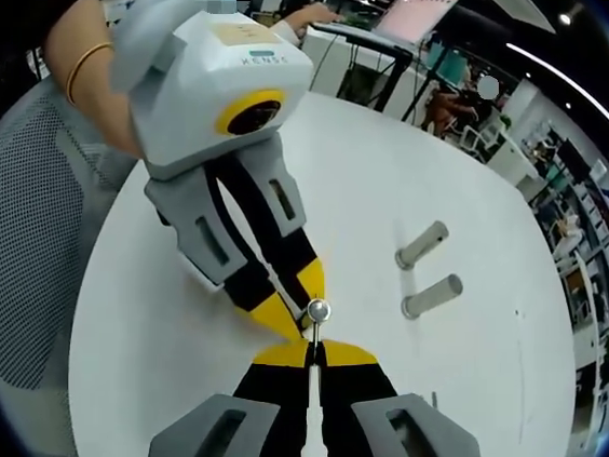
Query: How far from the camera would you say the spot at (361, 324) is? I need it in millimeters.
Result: 182 mm.
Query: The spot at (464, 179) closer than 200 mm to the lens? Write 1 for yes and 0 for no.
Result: 0
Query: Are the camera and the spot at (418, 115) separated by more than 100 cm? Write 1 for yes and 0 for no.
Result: 1
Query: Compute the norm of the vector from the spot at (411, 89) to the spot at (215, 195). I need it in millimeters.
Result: 2031 mm.
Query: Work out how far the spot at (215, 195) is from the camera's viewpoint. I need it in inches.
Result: 4.4 in.
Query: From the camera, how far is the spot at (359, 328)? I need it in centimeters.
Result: 17.9 cm.
